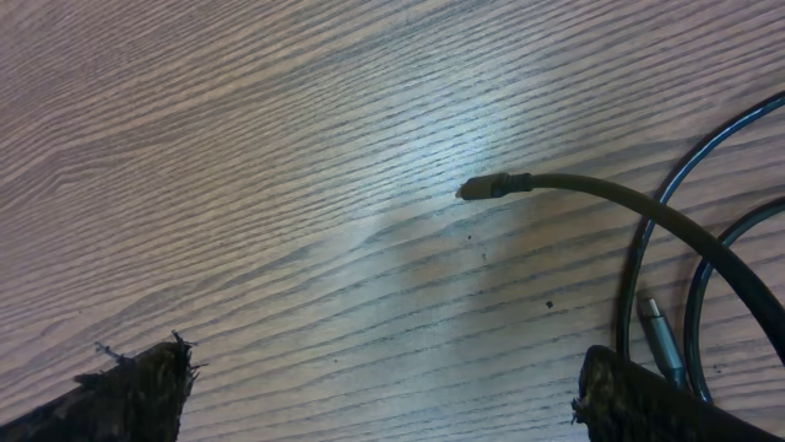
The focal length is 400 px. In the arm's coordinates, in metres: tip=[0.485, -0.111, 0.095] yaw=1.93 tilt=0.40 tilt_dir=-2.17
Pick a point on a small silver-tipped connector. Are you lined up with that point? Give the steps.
Small silver-tipped connector: at (655, 325)
Where the gripper would land: (438, 270)
Gap right in the picture ≈ 0.092 m
Gap up in the picture ≈ -0.015 m
Picture right, in the arm's axes = (cos(yaw), sin(yaw)) = (cos(1.93), sin(1.93)) = (-0.352, 0.936)
Picture up, in the arm's axes = (-sin(yaw), cos(yaw)) = (-0.936, -0.352)
Move = gap right × picture right + gap up × picture up = 0.092 × (-0.352, 0.936) + (-0.015) × (-0.936, -0.352) = (-0.018, 0.091) m
Goal = tip + move = (0.485, -0.111) + (-0.018, 0.091) = (0.467, -0.020) m
Length of the move = √((-0.018)² + 0.091²) = 0.093 m
Lined up (within 0.02 m)? 0.093 ≥ 0.02, so no
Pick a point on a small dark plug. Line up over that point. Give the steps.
Small dark plug: at (476, 188)
Where the gripper would land: (438, 270)
Gap right in the picture ≈ 0.017 m
Gap up in the picture ≈ 0.040 m
Picture right, in the arm's axes = (cos(yaw), sin(yaw)) = (cos(1.93), sin(1.93)) = (-0.352, 0.936)
Picture up, in the arm's axes = (-sin(yaw), cos(yaw)) = (-0.936, -0.352)
Move = gap right × picture right + gap up × picture up = 0.017 × (-0.352, 0.936) + 0.040 × (-0.936, -0.352) = (-0.043, 0.002) m
Goal = tip + move = (0.485, -0.111) + (-0.043, 0.002) = (0.442, -0.109) m
Length of the move = √((-0.043)² + 0.002²) = 0.043 m
Lined up before moving (within 0.02 m)? 0.043 ≥ 0.02, so no
